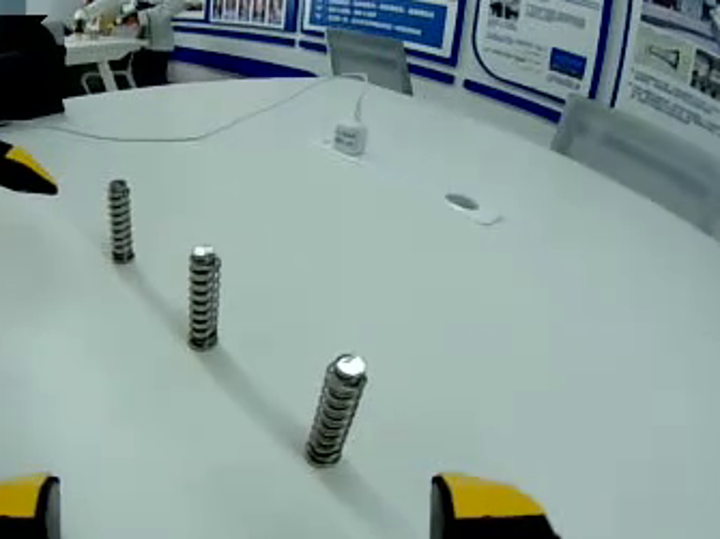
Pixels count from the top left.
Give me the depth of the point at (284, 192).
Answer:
0.427 m
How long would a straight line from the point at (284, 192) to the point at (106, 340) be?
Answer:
0.250 m
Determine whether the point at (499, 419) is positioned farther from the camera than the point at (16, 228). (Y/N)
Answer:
N
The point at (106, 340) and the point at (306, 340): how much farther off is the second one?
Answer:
0.040 m
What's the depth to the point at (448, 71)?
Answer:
2.215 m
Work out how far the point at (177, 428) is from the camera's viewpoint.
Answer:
0.181 m
